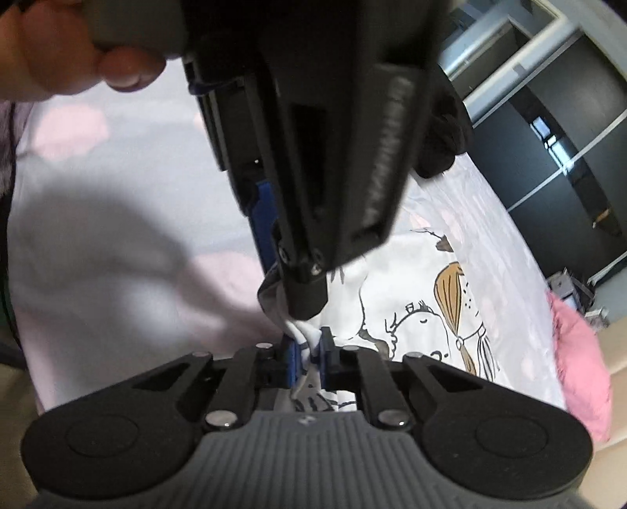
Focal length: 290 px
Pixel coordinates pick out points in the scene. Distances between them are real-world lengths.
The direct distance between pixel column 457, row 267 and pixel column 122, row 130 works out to 0.361 m.
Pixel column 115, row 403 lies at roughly 0.051 m from the camera.
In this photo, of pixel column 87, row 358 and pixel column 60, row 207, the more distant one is pixel column 60, row 207.
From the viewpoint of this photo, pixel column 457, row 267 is 0.309 m away.
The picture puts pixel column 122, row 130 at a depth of 0.183 m.
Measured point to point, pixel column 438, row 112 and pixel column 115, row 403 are 0.536 m apart.
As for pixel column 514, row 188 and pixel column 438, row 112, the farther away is pixel column 514, row 188.
